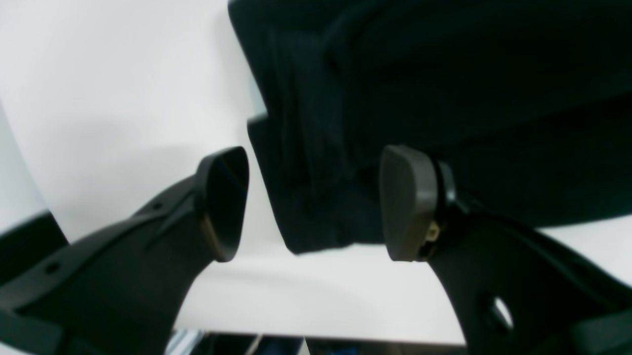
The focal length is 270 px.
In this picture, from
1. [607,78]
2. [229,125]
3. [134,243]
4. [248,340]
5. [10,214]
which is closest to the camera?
[134,243]

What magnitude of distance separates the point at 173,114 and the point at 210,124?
35 millimetres

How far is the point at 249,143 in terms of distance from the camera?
0.191 metres

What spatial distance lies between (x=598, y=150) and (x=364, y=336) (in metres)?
0.190

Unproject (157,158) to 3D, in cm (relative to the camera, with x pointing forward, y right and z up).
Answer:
(22.6, -13.8, 1.8)

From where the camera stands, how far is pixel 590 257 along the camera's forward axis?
0.139 meters

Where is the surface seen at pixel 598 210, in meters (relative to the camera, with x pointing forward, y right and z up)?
(0.131, 0.138, -0.015)

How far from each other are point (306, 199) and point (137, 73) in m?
0.166

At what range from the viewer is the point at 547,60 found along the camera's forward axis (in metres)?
0.117

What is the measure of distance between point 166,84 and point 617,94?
0.261 meters

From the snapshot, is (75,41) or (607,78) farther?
(75,41)

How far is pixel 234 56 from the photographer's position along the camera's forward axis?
173 millimetres

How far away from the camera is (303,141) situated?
161 mm

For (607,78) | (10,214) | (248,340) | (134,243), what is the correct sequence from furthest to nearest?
1. (248,340)
2. (10,214)
3. (607,78)
4. (134,243)

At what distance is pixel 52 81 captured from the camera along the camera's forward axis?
0.781 feet

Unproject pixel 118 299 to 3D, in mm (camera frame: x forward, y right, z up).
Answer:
(60, -46, -27)

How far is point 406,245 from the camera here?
0.280 ft

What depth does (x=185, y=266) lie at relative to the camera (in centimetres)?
7.9

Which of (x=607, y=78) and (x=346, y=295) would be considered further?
(x=346, y=295)

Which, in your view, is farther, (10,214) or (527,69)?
(10,214)

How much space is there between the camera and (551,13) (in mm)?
112

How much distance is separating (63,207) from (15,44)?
0.528 ft

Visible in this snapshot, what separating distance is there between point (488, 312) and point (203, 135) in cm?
20.1
